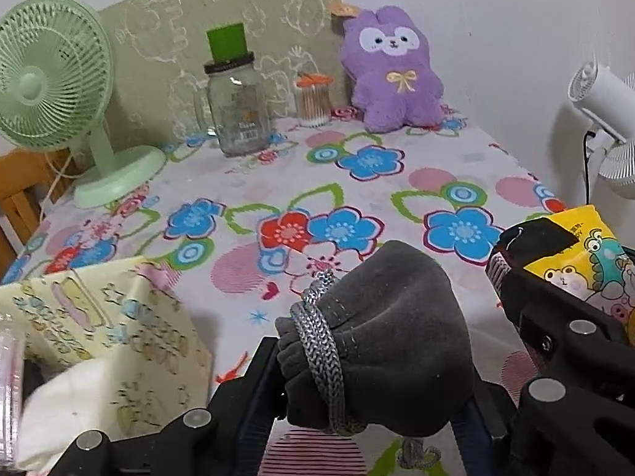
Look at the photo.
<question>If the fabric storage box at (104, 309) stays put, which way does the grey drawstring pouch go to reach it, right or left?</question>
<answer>Left.</answer>
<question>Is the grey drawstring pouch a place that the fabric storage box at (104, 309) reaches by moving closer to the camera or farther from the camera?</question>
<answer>Closer.</answer>
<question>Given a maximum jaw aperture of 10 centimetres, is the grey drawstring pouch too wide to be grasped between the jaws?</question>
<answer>No.</answer>
